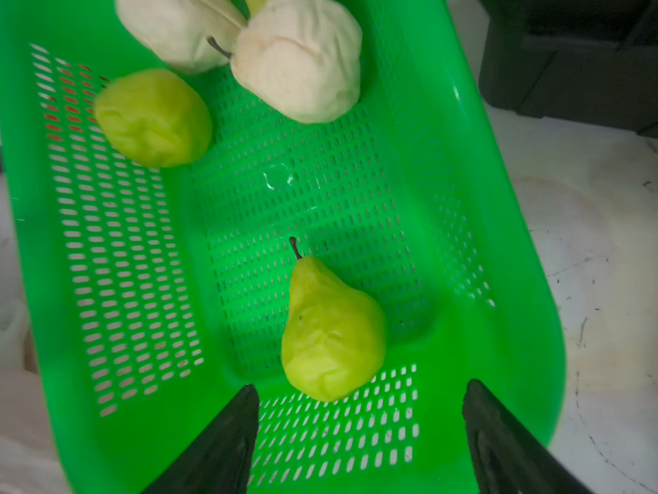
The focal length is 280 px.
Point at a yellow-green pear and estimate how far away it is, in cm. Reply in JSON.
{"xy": [335, 330], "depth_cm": 15.4}
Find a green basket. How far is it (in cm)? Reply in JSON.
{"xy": [157, 259], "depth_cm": 22.0}
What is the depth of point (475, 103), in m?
0.11
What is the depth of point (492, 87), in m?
0.17
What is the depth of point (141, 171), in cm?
22.8
